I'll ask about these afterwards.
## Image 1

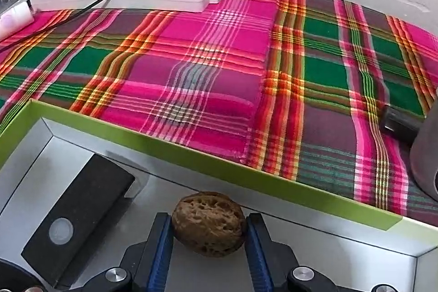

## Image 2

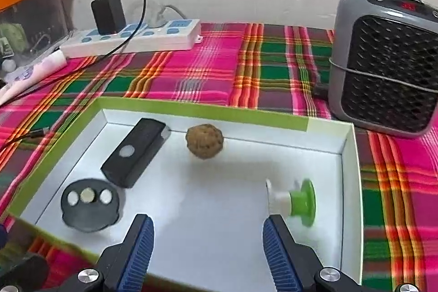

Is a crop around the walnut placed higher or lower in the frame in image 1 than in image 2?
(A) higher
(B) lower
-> B
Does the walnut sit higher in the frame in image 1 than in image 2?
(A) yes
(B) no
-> B
